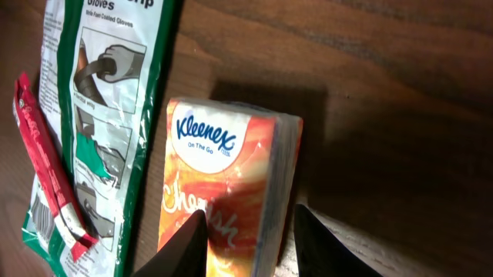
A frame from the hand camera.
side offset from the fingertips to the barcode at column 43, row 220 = 16.9 cm left
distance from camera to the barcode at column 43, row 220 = 20.8 cm
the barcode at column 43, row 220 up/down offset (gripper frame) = 7.9 cm down
